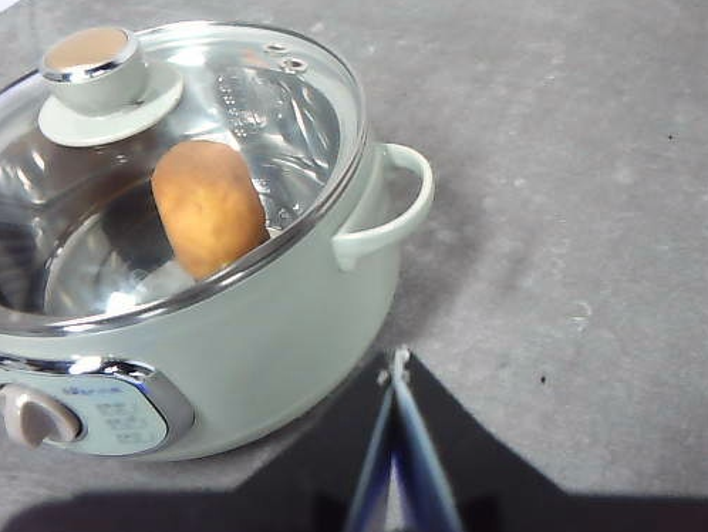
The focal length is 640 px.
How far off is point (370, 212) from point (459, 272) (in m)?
0.133

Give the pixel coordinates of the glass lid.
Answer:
(258, 91)

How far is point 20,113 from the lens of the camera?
1.278 feet

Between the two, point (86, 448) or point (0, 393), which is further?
point (86, 448)

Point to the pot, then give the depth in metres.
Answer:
(258, 347), 0.299 metres

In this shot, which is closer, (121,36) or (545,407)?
(121,36)

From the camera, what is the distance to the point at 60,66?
0.963 feet

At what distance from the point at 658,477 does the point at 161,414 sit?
243mm

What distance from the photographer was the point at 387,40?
64.0cm

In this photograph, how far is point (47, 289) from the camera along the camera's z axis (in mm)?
401

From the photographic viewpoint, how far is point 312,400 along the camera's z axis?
1.141 feet

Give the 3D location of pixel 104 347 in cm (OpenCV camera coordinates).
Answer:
(-10.2, 3.3, 27.3)

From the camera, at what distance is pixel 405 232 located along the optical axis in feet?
0.978

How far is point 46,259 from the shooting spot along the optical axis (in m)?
0.407

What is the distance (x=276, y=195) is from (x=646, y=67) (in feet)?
1.148

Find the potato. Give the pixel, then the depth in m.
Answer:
(209,204), 0.351 m

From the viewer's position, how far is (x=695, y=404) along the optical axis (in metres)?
0.338

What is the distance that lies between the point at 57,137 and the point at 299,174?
0.469 ft

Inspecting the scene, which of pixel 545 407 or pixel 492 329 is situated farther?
pixel 492 329

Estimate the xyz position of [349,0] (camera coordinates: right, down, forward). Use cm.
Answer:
(-0.6, -29.7, 71.0)
